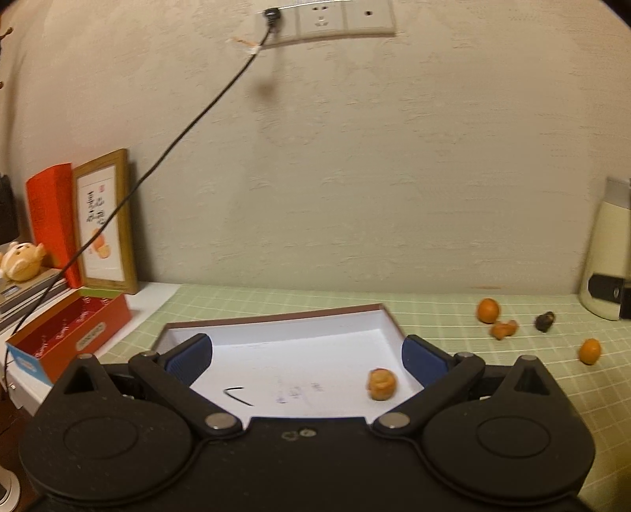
the dark fruit at (544, 320) distance from viewpoint (inches) ... 14.0
the round orange fruit at (487, 310) depth (from camera) (inches) ... 15.9
sensor-to-red open box at (71, 335) distance (inches) ... 13.6
the point at (400, 229) or the point at (293, 402) farther away ... point at (400, 229)
spatial distance the red open box at (71, 335) to the point at (129, 65) (inches) ... 24.6
viewer distance to the point at (129, 65) (inches) ... 19.4
the point at (188, 327) range from camera (inches) ... 16.1
